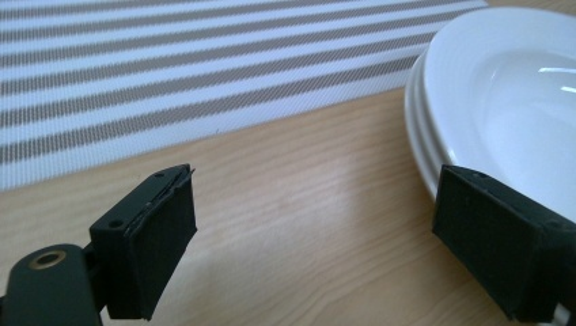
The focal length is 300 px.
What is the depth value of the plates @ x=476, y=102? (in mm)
around 162 mm
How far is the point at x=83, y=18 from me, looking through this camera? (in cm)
around 19.7 cm
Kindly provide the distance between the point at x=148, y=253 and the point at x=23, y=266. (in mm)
around 22 mm
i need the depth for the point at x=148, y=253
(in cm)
around 6.7 cm
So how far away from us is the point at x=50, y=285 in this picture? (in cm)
around 5.2 cm
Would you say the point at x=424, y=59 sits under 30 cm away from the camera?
yep
